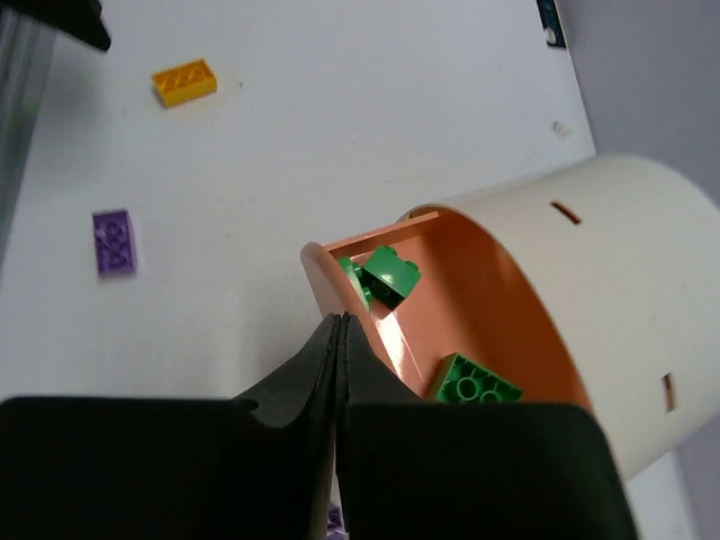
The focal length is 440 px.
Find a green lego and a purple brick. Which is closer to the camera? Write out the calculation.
Green lego: pixel (390, 276), depth ≈ 26.6 cm
Purple brick: pixel (114, 246), depth ≈ 41.6 cm
Compare the depths: 26.6 < 41.6
Closer to the camera: green lego
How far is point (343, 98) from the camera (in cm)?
55.9
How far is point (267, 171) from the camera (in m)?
0.501
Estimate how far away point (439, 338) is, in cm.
28.8
